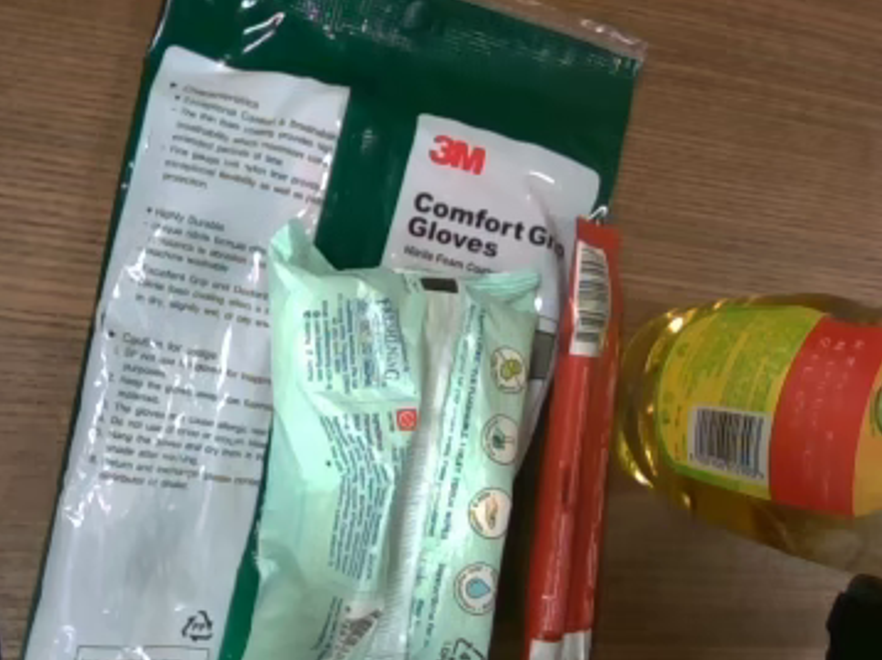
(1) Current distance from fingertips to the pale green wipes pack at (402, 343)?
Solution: 10.5 centimeters
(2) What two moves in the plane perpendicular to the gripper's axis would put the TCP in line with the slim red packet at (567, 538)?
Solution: 4.5 centimeters right / 8.0 centimeters down
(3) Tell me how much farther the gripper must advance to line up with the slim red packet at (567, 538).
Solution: 11.2 centimeters
